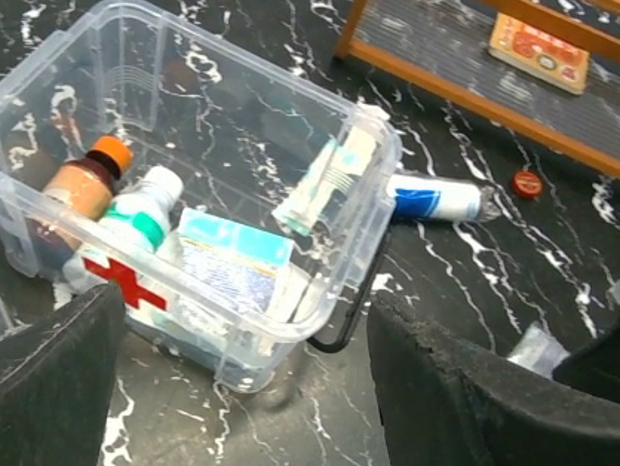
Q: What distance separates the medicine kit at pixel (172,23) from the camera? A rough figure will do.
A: 0.37 meters
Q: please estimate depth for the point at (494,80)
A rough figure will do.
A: 0.61 meters
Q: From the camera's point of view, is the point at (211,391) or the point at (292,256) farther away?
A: the point at (292,256)
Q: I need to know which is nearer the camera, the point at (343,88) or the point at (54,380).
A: the point at (54,380)
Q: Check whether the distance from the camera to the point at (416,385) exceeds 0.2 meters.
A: no
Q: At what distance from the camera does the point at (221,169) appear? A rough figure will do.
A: 0.47 meters
